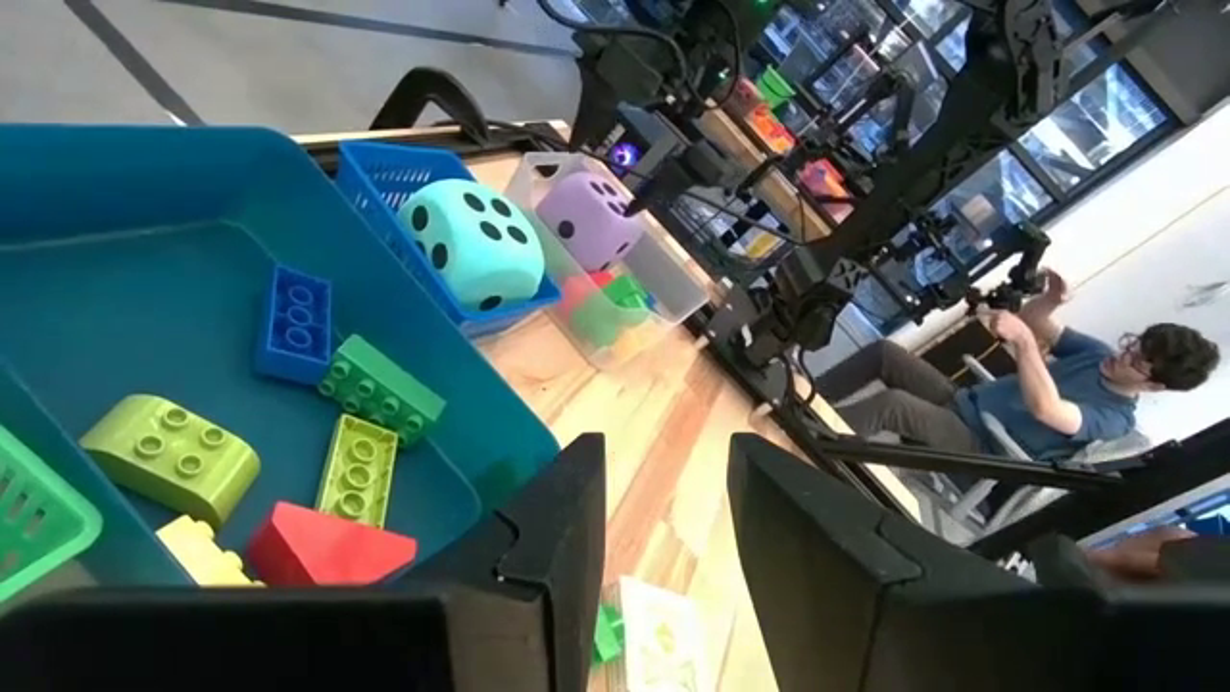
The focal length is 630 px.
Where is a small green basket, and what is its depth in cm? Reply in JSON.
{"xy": [49, 518], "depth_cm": 19.2}
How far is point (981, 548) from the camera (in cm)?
71.3
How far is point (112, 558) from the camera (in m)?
0.211
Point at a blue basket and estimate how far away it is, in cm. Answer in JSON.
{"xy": [412, 170], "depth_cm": 46.3}
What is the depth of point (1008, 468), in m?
0.664
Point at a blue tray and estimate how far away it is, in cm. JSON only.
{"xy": [160, 212], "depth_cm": 32.7}
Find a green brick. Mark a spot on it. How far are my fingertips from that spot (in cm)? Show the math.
Where the fingertips would meet: pixel (676, 461), depth ≈ 11.0 cm
Green brick: pixel (377, 393), depth ≈ 33.5 cm
Forward = object depth - fingertip depth = 33.5 - 11.0 = 22.5 cm
Right of the fingertips ≈ -14.0 cm
Down from the fingertips ≈ 0.3 cm
Straight-line distance = √(forward² + right² + down²) = √(22.5² + (-14.0)² + 0.3²) = 26.5 cm
